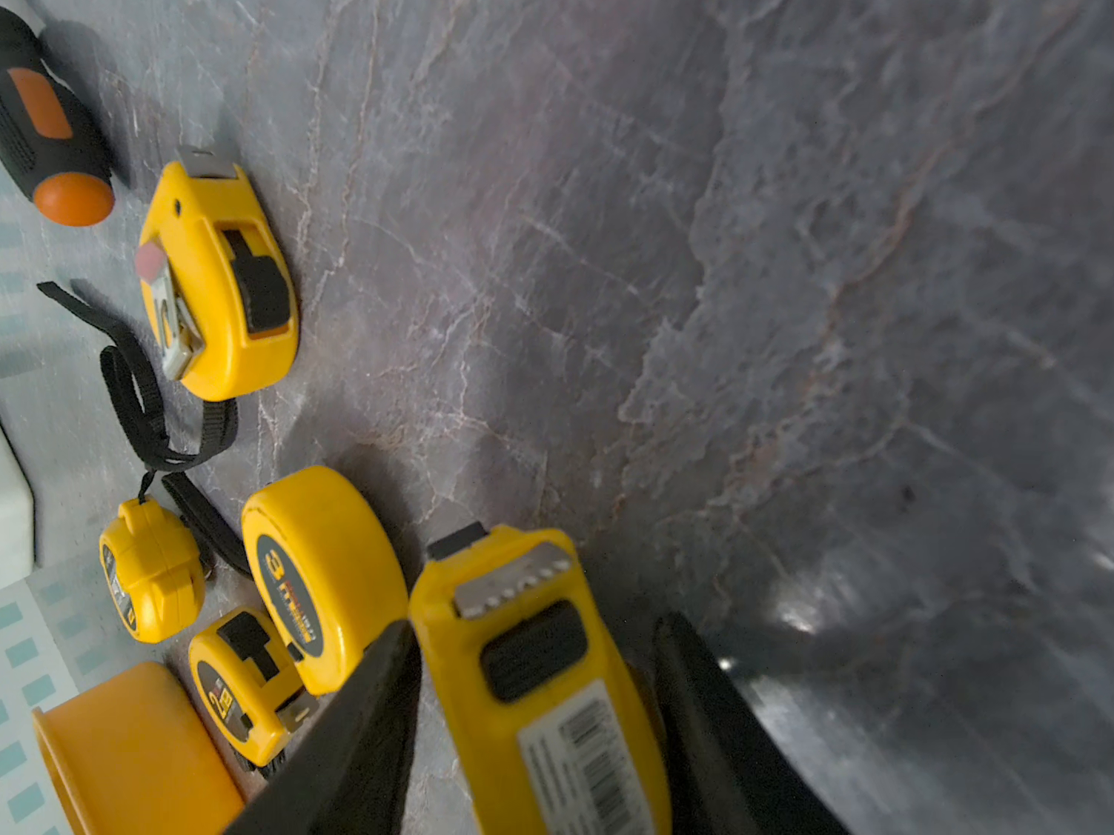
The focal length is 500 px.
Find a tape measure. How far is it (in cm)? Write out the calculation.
Pixel: (539, 697)
Endpoints: (447, 720), (624, 661)
Span in the image = √((624 - 447)² + (720 - 661)²) = 187 px
Physical span ≈ 2.7 cm
Depth = focal length · physical span / span in the image = 500 · 2.7 / 187 = 7.2 cm
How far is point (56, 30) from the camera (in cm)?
19.7
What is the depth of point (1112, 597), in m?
0.061
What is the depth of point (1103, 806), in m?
0.066
